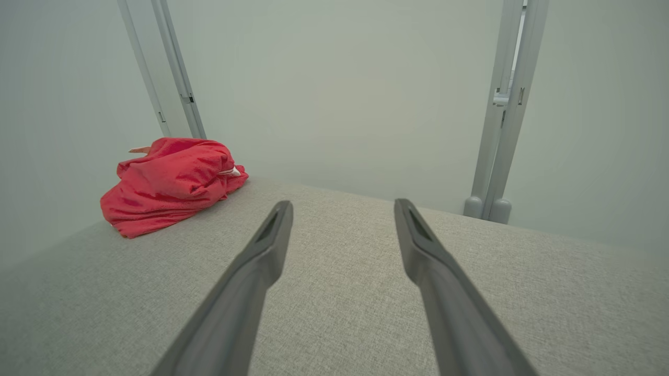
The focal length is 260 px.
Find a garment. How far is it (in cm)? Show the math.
Location: (170, 183)
Edge pixels: (101, 206), (231, 156)
Size in pixels = sqrt((231 - 101)^2 + (206 - 156)^2) = 139 px
Real size ≈ 20.6 cm
Depth = focal length * real size / size in pixels = 260 * 20.6 / 139 = 38.5 cm
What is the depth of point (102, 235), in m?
0.383
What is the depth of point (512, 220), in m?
0.601
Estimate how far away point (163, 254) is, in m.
0.325
